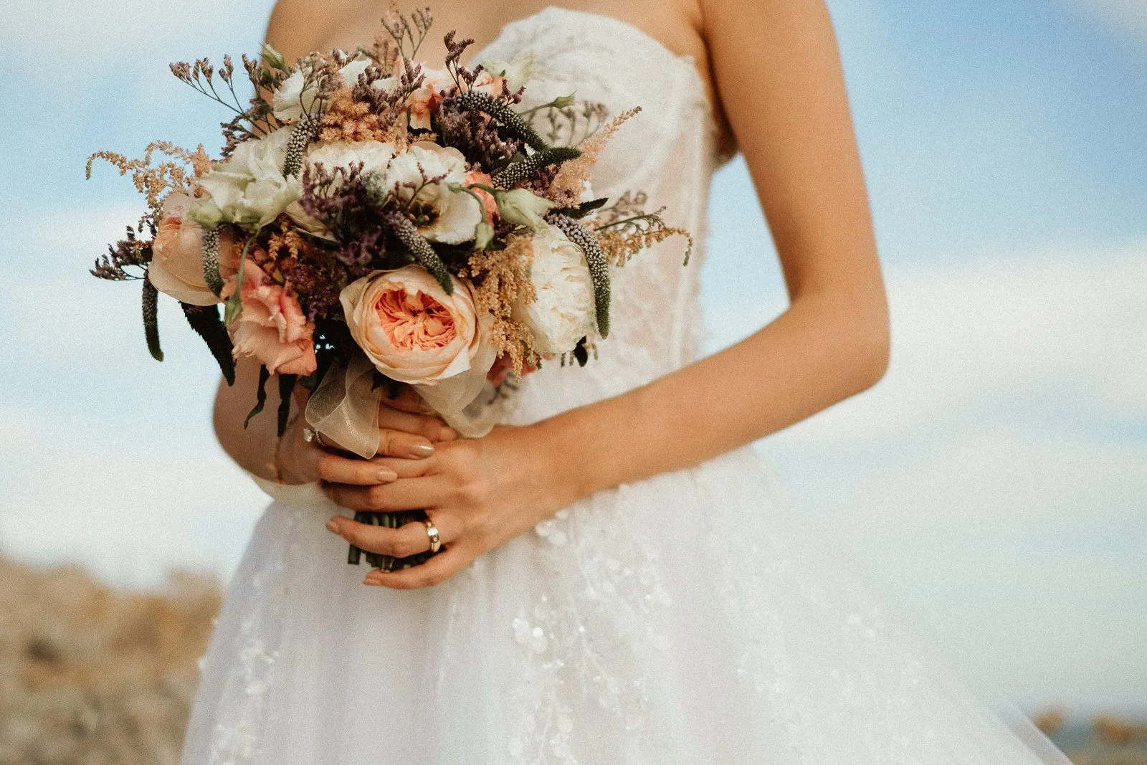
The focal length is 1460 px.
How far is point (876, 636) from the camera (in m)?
0.891
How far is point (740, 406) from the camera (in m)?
0.897
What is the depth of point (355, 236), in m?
0.733
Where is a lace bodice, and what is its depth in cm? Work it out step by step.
Position in the image: (622, 168)
Endpoints: (619, 19), (639, 384)
Size in the image = √((639 − 619)² + (384 − 19)²) = 366 px
Actual size ≈ 25.0 cm
Depth = focal length × actual size ÷ size in the image = 1460 × 25.0 ÷ 366 = 99.7 cm
